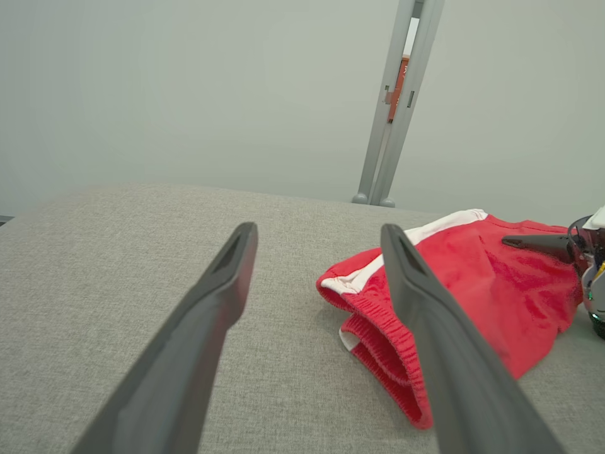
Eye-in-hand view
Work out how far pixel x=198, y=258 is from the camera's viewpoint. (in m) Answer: Approx. 0.303 m
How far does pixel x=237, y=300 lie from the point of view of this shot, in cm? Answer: Approx. 8.5 cm
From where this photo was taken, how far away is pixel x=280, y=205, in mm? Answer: Approx. 421 mm
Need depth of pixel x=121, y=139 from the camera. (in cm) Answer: Approx. 70.8 cm
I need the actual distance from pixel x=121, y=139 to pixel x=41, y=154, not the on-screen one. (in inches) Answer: Approx. 8.4 in
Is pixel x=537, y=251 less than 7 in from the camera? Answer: No
